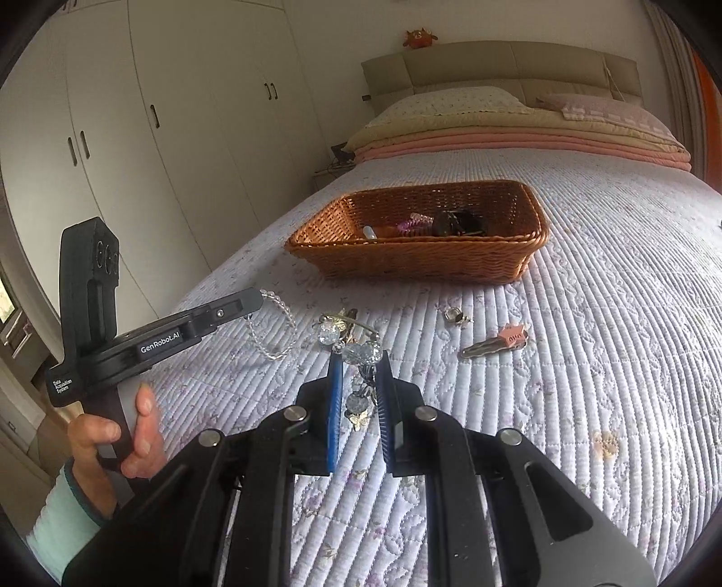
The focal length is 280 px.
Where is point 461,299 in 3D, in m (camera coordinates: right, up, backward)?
(0.096, -0.006, -0.254)

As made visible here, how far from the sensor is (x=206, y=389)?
0.785ft

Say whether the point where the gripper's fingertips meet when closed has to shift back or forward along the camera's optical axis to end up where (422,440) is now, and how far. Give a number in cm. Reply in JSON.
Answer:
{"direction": "back", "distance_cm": 5.5}

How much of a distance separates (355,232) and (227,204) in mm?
1091

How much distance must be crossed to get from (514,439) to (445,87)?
1.779 metres

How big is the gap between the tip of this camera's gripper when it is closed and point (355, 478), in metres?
0.080

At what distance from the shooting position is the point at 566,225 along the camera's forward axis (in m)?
0.315

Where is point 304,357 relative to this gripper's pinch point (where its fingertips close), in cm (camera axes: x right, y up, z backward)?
(-5.2, -2.2, -11.7)

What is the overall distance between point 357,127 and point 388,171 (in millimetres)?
1260

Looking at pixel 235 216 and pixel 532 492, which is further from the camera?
pixel 235 216

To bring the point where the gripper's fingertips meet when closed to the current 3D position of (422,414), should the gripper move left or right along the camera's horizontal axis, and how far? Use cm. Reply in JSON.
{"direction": "right", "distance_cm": 1.8}

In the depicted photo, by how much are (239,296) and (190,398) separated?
0.139 m

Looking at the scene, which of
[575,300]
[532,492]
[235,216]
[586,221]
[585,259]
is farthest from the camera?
[235,216]

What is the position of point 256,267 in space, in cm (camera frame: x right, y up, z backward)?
(-17.2, 4.3, -44.3)

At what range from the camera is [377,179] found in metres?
0.759

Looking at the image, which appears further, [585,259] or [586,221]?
[586,221]

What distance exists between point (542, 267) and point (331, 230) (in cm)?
27.8

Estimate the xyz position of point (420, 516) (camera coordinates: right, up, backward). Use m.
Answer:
(0.033, -0.124, -0.115)

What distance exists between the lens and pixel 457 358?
20.2cm

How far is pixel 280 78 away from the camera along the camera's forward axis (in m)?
1.400

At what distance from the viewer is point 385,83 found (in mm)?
1364

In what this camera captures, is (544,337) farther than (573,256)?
No

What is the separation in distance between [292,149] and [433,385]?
5.962 feet

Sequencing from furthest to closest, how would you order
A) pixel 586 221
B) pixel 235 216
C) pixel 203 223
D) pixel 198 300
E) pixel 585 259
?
pixel 235 216
pixel 203 223
pixel 198 300
pixel 586 221
pixel 585 259

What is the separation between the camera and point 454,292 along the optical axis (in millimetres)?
264

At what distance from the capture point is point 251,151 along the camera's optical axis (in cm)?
131.7

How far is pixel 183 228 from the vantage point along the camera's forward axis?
1.021 meters
